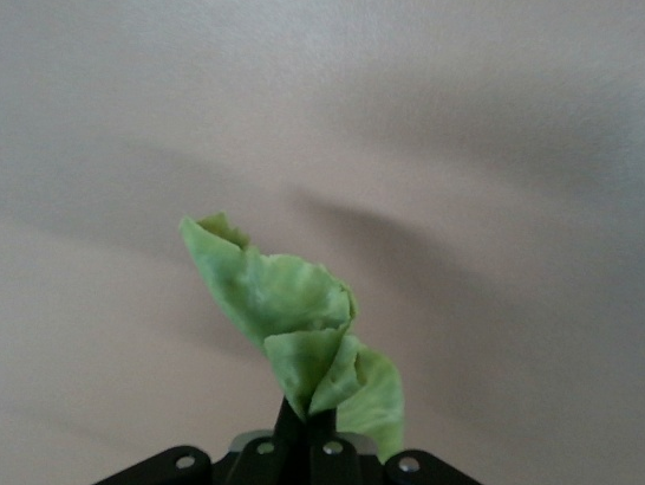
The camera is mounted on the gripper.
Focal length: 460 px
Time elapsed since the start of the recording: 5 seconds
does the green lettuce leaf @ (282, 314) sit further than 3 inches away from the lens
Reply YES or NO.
YES.

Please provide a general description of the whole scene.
A gripper at the bottom of the view holds a crumpled, green, leafy item resembling lettuce between its jaws. Behind it is a plain, pale greyish-beige surface marked by soft, dark shadows. No other objects are visible.

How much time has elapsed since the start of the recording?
The time elapsed since the start of the recording is 5 seconds.

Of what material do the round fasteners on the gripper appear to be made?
Metal

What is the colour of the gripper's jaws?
Black

